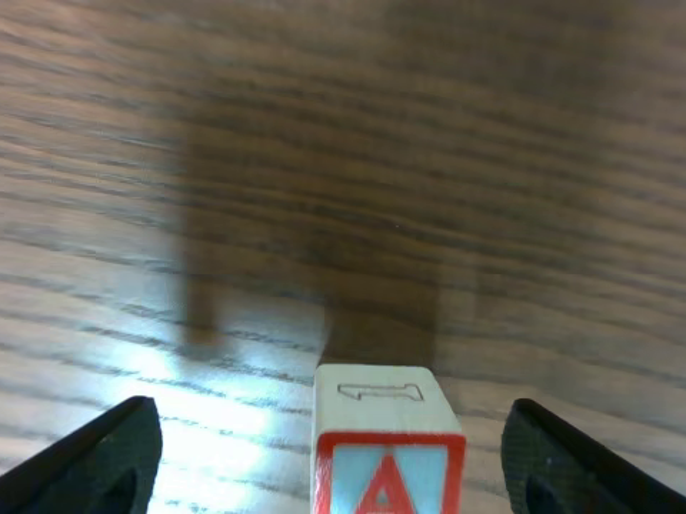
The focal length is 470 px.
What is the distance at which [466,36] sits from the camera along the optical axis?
104 millimetres

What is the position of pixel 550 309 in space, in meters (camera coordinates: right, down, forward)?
(0.052, 0.013, 0.119)

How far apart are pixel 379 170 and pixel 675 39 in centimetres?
7.4

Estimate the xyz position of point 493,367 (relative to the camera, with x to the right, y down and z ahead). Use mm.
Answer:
(39, 29, 121)

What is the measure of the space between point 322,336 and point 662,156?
0.093 metres

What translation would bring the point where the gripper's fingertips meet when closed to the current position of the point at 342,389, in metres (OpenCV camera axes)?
(0.004, -0.005, 0.007)

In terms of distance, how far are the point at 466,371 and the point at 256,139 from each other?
0.256 ft

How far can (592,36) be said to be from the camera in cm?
10.6

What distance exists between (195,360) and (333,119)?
6.8 cm

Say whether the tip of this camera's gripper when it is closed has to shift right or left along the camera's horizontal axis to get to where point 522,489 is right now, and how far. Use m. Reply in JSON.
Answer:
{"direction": "right", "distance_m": 0.037}

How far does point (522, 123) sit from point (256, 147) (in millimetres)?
62

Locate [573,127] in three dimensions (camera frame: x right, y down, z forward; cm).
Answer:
(5.4, -3.0, 11.0)

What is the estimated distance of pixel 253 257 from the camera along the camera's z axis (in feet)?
0.364

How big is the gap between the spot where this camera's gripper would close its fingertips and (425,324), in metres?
0.037

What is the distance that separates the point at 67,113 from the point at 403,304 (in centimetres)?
9.0

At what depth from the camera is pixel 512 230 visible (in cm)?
11.4

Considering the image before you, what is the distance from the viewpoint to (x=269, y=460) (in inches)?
4.80

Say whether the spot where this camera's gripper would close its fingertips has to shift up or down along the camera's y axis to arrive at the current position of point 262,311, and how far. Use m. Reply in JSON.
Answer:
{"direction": "up", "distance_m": 0.020}

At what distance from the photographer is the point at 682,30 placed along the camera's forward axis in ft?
0.353

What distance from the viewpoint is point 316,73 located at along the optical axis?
0.104 metres

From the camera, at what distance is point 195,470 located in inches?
4.76

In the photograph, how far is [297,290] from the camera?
0.371 ft
